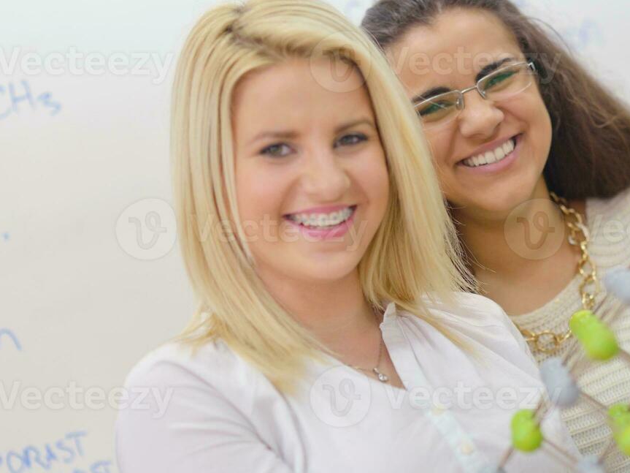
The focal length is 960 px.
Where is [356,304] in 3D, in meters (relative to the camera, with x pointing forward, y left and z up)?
(1.20, -0.05, -0.09)

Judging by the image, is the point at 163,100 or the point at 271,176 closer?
the point at 271,176

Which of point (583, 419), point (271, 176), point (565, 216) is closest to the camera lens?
point (271, 176)

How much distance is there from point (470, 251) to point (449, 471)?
0.60 metres

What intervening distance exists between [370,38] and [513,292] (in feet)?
1.78

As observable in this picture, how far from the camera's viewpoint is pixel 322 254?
1074mm

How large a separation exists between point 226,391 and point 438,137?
0.60m

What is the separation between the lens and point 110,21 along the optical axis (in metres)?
1.64

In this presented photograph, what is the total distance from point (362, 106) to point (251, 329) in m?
0.28

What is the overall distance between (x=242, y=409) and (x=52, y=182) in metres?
0.72

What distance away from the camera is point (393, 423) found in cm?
107

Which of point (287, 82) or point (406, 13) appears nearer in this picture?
point (287, 82)

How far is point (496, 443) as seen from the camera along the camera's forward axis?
1.11 metres

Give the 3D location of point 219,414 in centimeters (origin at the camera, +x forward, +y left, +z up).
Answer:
(102, 10, -19)

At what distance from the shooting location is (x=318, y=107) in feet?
3.52

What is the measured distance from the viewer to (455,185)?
1.50 meters

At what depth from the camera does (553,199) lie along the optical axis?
5.38 ft

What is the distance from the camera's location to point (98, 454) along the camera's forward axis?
5.32 feet

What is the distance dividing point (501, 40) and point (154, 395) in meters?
0.85

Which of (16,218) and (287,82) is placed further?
(16,218)

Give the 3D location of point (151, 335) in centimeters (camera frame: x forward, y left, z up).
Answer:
(166, 28, -17)

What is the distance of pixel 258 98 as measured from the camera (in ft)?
3.48

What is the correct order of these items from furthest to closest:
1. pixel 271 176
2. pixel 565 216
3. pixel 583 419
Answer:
pixel 565 216
pixel 583 419
pixel 271 176
